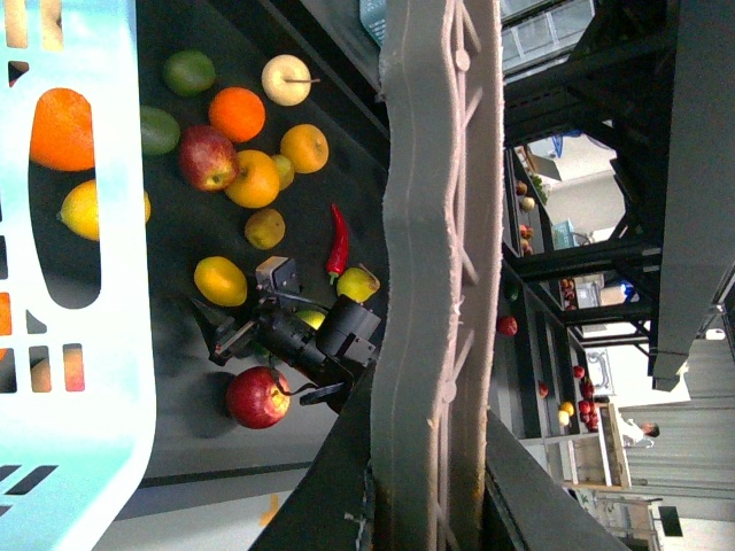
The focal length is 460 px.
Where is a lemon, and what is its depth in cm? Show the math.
Position in the image: (264, 226)
Opposite edges: (250, 243), (279, 214)
Size in the image = √((279 - 250)² + (243 - 214)²) = 41 px
Physical size ≈ 6.2 cm
Depth = focal length × physical size / size in the image = 460 × 6.2 / 41 = 69.6 cm
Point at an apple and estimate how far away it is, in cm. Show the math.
Position in the image: (208, 157)
Opposite edges: (208, 125), (208, 191)
Size in the image = 191 - 125 = 66 px
Physical size ≈ 8.3 cm
Depth = focal length × physical size / size in the image = 460 × 8.3 / 66 = 57.8 cm
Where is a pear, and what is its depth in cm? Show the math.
Position in the image: (358, 284)
Opposite edges: (343, 272), (369, 297)
Size in the image = √((369 - 343)² + (297 - 272)²) = 36 px
Physical size ≈ 6.6 cm
Depth = focal length × physical size / size in the image = 460 × 6.6 / 36 = 84.3 cm
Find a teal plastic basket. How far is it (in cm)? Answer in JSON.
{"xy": [75, 448], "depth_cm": 21.7}
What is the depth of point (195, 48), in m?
0.660
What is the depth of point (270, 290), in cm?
55.9
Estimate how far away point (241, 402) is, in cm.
56.9
